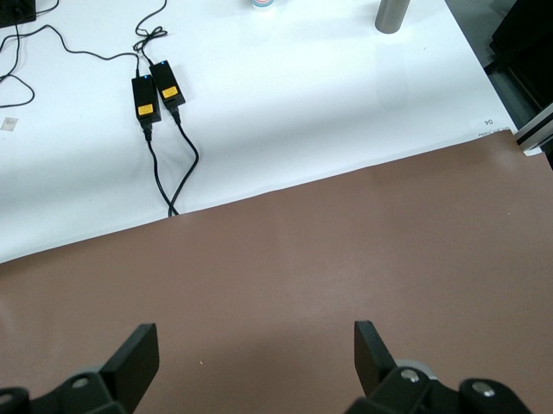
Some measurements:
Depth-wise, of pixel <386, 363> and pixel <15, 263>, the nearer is pixel <386, 363>.
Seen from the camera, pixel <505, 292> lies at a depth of 58.2 centimeters.
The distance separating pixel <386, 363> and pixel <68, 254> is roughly 69.3 centimeters.
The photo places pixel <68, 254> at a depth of 64.4 centimeters.
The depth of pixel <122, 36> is 82.3 centimeters.
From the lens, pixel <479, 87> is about 73.1 centimeters away.
